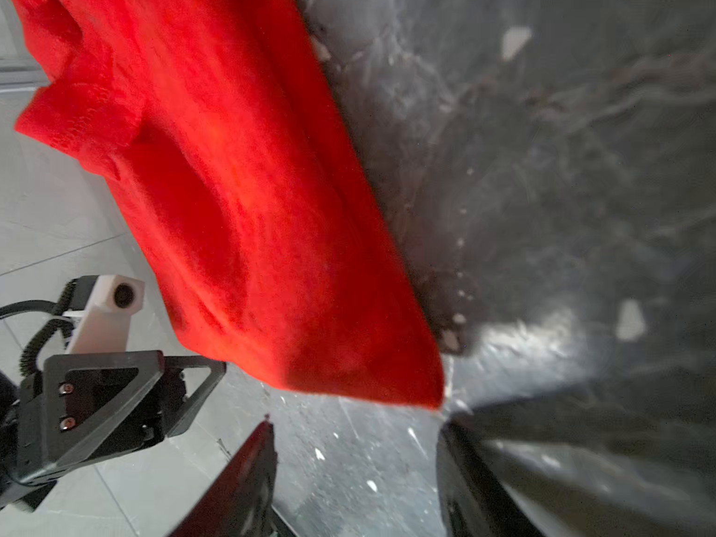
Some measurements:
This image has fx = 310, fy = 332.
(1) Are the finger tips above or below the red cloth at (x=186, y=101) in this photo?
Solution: Below
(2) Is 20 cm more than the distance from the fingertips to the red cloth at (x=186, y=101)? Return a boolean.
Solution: True
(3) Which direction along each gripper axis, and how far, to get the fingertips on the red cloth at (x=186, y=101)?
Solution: Left 4.9 cm, up 8.5 cm, forward 4.0 cm
